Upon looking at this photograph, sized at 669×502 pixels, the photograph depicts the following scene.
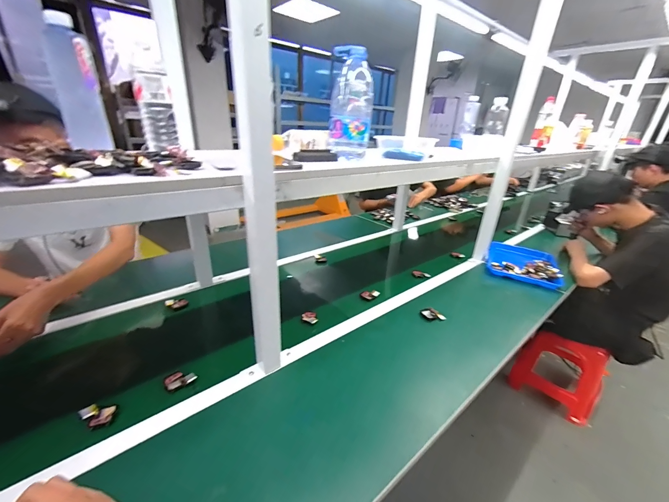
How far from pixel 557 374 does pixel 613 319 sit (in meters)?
0.538

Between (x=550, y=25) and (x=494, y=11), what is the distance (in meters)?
1.561

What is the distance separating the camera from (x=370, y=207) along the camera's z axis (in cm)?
194.0

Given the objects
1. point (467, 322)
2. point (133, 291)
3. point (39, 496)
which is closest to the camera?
point (39, 496)

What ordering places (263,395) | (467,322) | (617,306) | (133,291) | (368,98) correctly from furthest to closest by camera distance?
1. (617,306)
2. (133,291)
3. (467,322)
4. (368,98)
5. (263,395)

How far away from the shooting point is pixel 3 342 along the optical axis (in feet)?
1.986

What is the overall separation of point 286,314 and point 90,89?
65.8 centimetres

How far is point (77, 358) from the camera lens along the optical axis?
72.0 centimetres

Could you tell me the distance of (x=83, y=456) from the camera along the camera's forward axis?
45.3cm

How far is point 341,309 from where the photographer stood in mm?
847

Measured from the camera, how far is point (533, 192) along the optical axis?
2.368 m

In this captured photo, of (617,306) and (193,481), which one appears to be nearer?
(193,481)

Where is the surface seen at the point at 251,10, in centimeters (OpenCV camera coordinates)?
(-10.4, -30.1, 35.8)

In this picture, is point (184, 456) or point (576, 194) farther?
point (576, 194)

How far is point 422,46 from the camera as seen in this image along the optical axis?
1.113 meters

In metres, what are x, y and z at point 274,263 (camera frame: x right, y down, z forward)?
(-0.112, 0.023, 0.537)

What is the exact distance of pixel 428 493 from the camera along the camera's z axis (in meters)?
0.824

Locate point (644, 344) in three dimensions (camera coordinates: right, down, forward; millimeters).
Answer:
(1163, 352, 1070)

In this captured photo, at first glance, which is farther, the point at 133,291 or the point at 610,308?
the point at 610,308

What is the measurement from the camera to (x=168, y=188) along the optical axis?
41.7cm

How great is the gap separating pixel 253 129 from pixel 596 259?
1.489 m

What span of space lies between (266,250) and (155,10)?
606mm

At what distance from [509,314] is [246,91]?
35.67 inches
